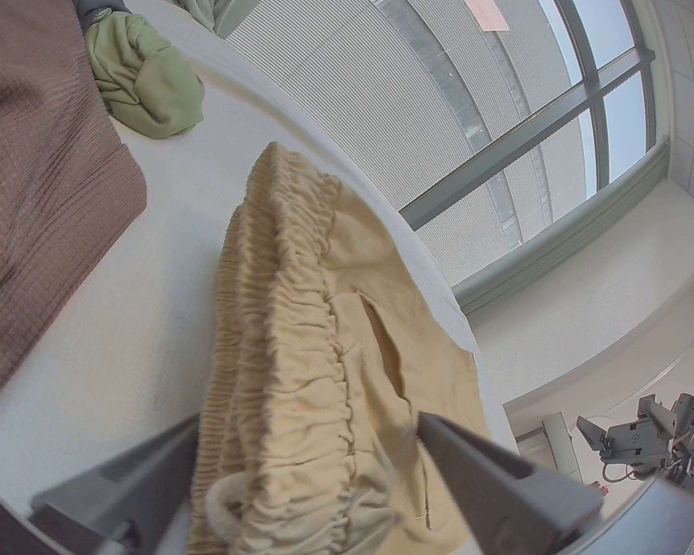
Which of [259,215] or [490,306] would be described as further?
[490,306]

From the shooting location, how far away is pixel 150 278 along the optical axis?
0.076 metres

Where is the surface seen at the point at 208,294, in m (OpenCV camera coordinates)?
(-0.060, 0.007, 0.095)

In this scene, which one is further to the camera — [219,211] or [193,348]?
[219,211]

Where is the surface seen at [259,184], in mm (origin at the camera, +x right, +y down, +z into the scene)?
(-29, -32, 77)

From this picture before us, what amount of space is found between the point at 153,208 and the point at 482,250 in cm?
189.8

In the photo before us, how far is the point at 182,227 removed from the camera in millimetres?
102

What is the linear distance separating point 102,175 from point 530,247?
2069mm

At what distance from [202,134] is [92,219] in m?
0.142

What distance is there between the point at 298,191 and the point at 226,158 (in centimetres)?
13.5

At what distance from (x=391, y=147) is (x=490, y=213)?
77.7 centimetres

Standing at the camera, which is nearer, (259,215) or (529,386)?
(259,215)

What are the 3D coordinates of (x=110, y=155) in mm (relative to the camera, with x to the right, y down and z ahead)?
(-100, -56, 70)

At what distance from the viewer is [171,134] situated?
12.3cm

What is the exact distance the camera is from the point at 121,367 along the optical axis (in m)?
0.052

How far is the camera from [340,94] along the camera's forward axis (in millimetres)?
965

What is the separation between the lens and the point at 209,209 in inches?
4.91

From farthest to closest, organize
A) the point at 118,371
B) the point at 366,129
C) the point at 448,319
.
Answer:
1. the point at 366,129
2. the point at 448,319
3. the point at 118,371

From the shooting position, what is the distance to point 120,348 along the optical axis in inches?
2.16

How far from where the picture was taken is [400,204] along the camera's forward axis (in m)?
1.454

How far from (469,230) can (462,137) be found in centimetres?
58.4

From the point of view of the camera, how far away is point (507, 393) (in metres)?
1.553

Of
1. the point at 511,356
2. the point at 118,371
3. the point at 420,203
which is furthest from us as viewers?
the point at 511,356
